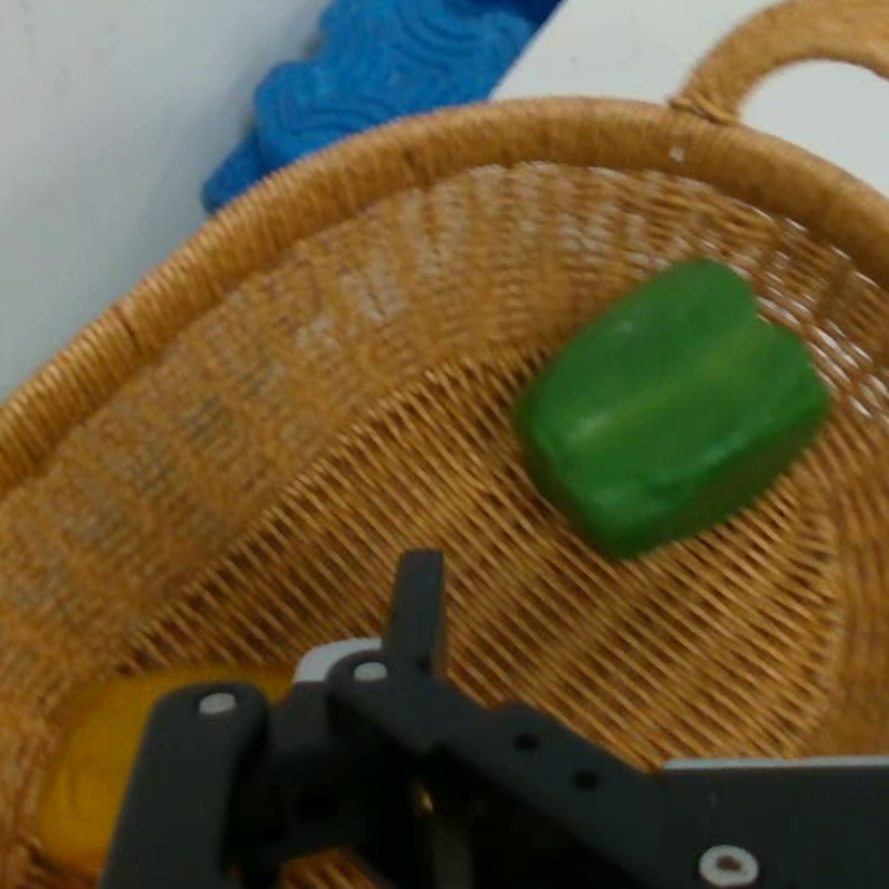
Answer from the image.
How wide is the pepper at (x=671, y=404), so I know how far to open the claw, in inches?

2.9in

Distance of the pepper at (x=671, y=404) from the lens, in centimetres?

29.9cm

